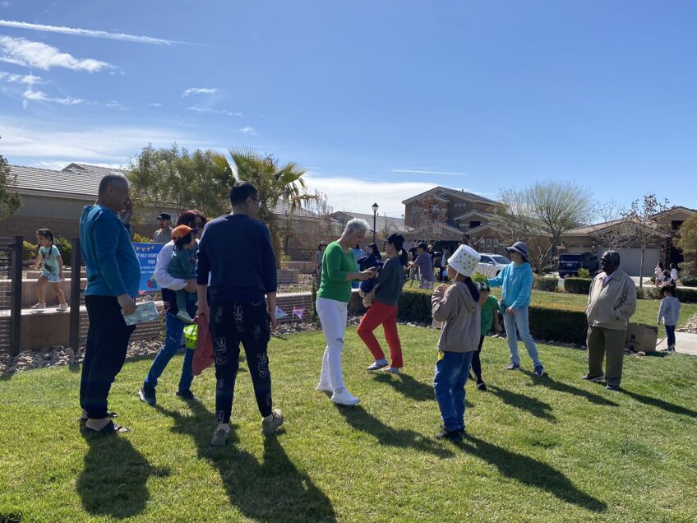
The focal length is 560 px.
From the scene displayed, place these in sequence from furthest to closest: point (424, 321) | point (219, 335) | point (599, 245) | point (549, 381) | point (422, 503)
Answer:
1. point (599, 245)
2. point (424, 321)
3. point (549, 381)
4. point (219, 335)
5. point (422, 503)

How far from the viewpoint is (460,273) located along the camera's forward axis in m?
4.42

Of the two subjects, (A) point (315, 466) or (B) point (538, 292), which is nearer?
(A) point (315, 466)

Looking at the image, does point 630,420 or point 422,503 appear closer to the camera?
point 422,503

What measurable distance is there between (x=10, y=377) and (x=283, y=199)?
15.2 metres

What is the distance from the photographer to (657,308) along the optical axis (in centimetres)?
1673

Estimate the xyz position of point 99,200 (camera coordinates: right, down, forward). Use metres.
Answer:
(-1.76, -0.43, 3.98)

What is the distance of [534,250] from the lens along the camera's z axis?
36.3 m

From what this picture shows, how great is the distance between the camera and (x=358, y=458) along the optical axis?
12.9ft

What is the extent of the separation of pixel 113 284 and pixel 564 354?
698 centimetres

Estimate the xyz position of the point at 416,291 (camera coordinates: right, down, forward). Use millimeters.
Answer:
(1494, 659, 12164)

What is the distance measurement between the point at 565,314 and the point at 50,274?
358 inches

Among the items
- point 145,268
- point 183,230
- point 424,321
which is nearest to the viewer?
point 183,230

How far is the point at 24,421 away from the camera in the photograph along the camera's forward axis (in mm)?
4395

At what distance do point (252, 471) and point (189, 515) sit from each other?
63 centimetres

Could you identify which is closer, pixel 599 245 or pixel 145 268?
pixel 145 268

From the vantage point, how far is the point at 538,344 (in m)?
9.78

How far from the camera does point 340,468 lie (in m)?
3.73

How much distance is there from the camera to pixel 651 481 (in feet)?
12.2

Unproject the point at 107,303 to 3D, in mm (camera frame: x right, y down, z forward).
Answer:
(-1686, 290, 3951)

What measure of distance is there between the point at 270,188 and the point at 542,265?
19.5 meters

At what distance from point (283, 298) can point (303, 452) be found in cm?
676

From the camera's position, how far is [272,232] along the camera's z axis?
19737 mm
